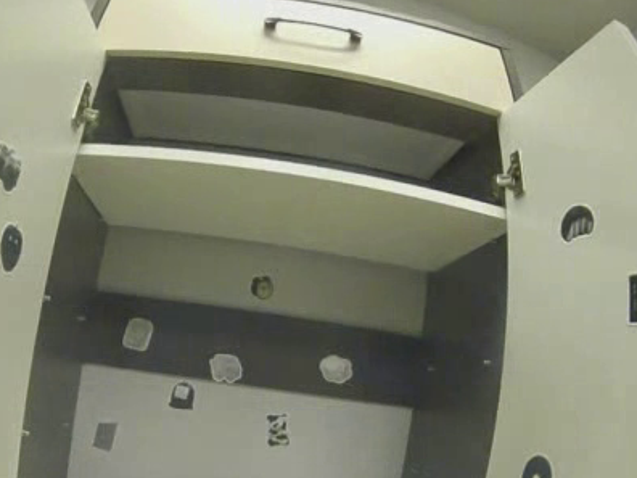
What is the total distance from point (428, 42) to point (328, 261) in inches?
15.84

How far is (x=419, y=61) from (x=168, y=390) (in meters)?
0.606

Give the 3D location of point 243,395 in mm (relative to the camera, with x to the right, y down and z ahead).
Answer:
(-101, 245, 678)

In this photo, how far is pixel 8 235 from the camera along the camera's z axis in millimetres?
346

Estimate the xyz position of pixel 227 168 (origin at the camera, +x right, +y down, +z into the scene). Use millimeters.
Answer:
(-92, -88, 542)

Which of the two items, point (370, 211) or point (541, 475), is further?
point (370, 211)

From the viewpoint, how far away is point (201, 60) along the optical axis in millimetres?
582

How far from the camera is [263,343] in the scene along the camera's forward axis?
715 millimetres

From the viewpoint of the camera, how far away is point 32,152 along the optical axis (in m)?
0.382

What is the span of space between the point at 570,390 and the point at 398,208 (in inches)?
11.83

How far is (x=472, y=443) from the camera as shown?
519mm

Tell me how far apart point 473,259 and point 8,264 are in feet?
1.786

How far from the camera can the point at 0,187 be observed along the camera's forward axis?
1.070 feet

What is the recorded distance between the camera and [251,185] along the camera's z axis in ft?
1.910

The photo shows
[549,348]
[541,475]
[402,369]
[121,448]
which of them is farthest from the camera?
[402,369]

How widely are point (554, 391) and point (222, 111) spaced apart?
56.6 centimetres

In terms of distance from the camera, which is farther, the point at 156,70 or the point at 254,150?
the point at 254,150

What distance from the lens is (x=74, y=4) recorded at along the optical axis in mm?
421

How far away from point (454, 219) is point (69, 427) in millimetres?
585

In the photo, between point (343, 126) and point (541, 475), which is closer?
point (541, 475)

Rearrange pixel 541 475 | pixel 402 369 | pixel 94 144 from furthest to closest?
pixel 402 369 > pixel 94 144 > pixel 541 475

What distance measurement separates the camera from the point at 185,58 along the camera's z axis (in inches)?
22.71

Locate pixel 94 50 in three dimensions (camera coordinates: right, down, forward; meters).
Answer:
(-0.222, -0.254, 0.504)
